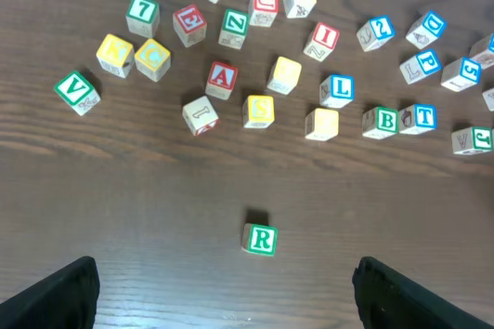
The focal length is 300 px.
Do you know how wide the yellow cube near (321, 121) is? [millimeters]
39 mm
Give me the depth of the block near (76, 91). [millimeters]
316 mm
